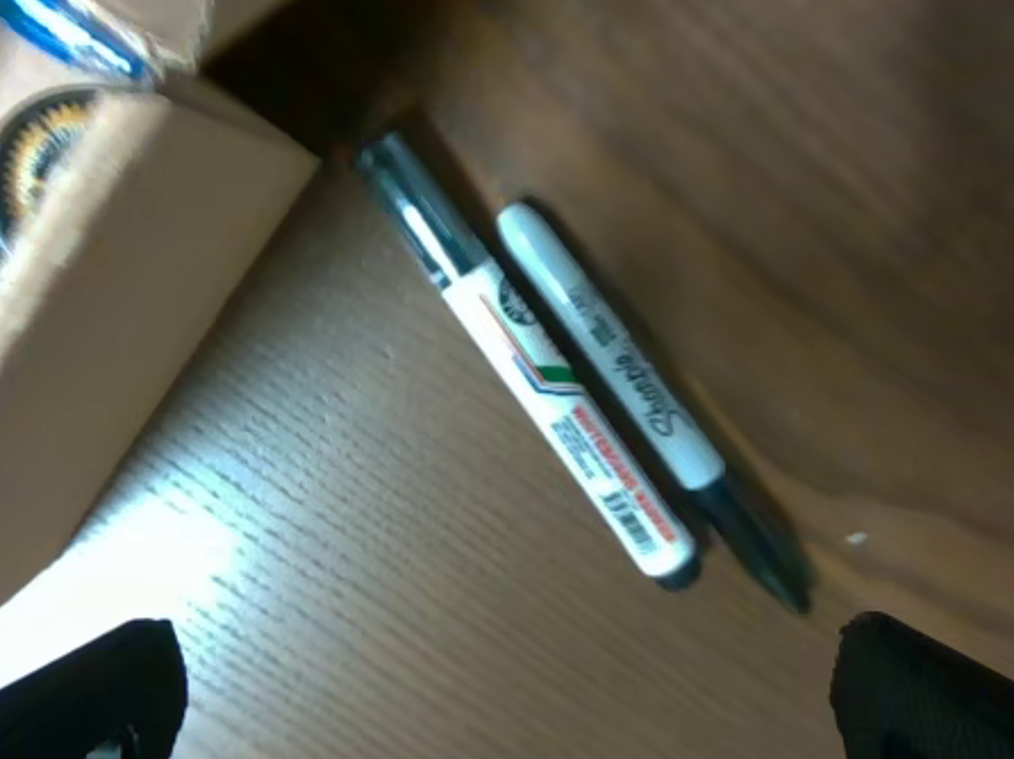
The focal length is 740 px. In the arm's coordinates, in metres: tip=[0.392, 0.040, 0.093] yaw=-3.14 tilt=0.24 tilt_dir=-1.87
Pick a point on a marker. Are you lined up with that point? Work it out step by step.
Marker: pixel (762, 544)
Spot straight below the gripper: (473, 452)
Error right in the image ≈ 0.078 m
Error up in the image ≈ -0.024 m
Image right, in the arm's axes = (cos(yaw), sin(yaw)) = (cos(-3.14), sin(-3.14)) = (-1.000, -0.002)
Image up, in the arm's axes = (-sin(yaw), cos(yaw)) = (0.002, -1.000)
Move = error right × image right + error up × image up = 0.078 × (-1.000, -0.002) + (-0.024) × (0.002, -1.000) = (-0.078, 0.024) m
Goal = tip + move = (0.392, 0.040) + (-0.078, 0.024) = (0.314, 0.064) m
Distance to move = √((-0.078)² + 0.024²) = 0.082 m
Lined up (within 0.02 m)? 0.082 ≥ 0.02, so no
